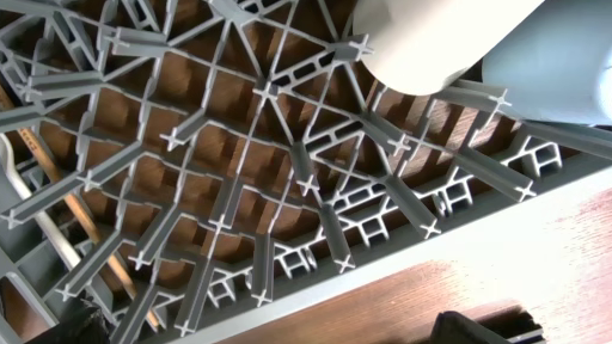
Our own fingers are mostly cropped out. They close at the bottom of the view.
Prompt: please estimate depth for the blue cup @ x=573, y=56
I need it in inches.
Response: about 7.6 inches

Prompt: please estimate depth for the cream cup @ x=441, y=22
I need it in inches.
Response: about 7.0 inches

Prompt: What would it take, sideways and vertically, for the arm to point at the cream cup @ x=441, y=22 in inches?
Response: 3.1 inches right and 2.6 inches up

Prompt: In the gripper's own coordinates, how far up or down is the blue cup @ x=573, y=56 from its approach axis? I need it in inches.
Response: 2.0 inches up

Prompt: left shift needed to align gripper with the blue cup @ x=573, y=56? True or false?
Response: false

